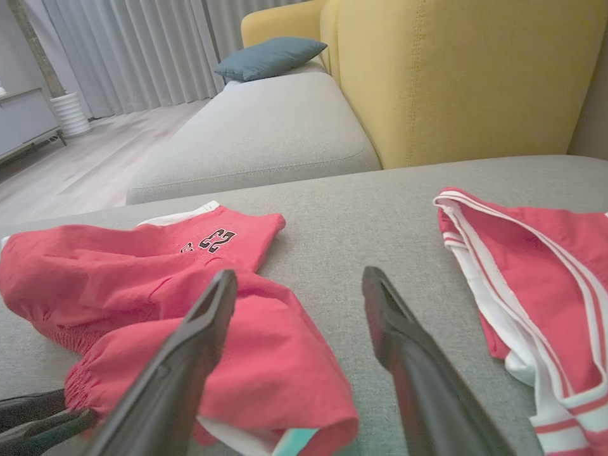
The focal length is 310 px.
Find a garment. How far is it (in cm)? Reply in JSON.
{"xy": [582, 279], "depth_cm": 18.8}
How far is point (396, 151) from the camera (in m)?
0.58
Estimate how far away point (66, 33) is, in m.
3.15
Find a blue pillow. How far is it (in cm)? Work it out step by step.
Position in the image: (267, 59)
Edges: (222, 75), (318, 42)
Size in pixels = √((318 - 222)² + (75 - 42)²) = 102 px
True size ≈ 53.8 cm
Depth = focal length × true size / size in pixels = 310 × 53.8 / 102 = 163.5 cm
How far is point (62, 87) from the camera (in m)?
2.89
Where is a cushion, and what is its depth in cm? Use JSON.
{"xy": [276, 133], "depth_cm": 70.1}
